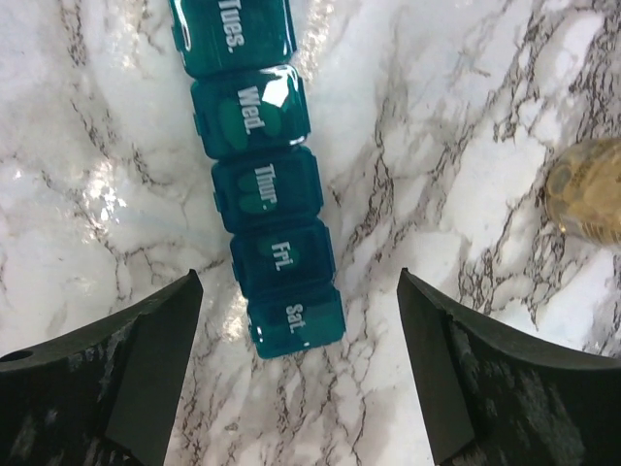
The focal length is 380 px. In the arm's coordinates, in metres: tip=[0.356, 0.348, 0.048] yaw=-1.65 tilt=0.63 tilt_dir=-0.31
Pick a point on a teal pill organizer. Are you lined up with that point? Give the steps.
Teal pill organizer: pixel (262, 184)
Where the gripper would land, going straight down: (295, 278)
Gap right in the picture ≈ -0.012 m
Gap up in the picture ≈ 0.039 m
Picture right, in the arm's axes = (cos(yaw), sin(yaw)) = (cos(-1.65), sin(-1.65)) = (-0.079, -0.997)
Picture up, in the arm's axes = (-sin(yaw), cos(yaw)) = (0.997, -0.079)
Move = gap right × picture right + gap up × picture up = -0.012 × (-0.079, -0.997) + 0.039 × (0.997, -0.079) = (0.040, 0.009) m
Target = tip + move = (0.356, 0.348) + (0.040, 0.009) = (0.396, 0.357) m
Distance to move = √(0.040² + 0.009²) = 0.041 m
Lined up (within 0.02 m)? 0.041 ≥ 0.02, so no
